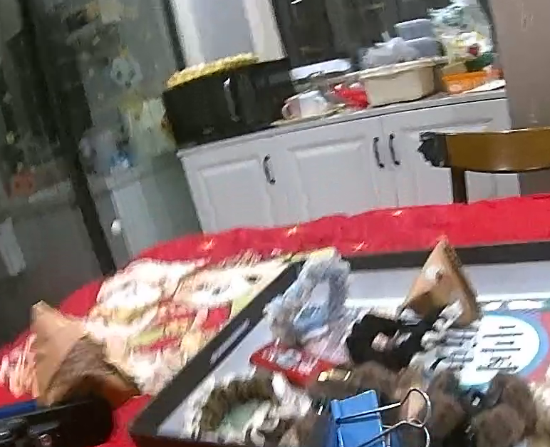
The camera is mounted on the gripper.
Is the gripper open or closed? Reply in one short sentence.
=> The gripper looks open.
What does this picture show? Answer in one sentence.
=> A dark-rimmed tray full of small items, including hair ties and a blue binder clip, sits on a table with a red patterned cloth, with white cabinets and a cluttered counter behind it.
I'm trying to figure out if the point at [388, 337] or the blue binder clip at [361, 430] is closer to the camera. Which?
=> The blue binder clip
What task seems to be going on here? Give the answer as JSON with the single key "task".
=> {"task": "picking up or sorting small items in a tray on a table"}
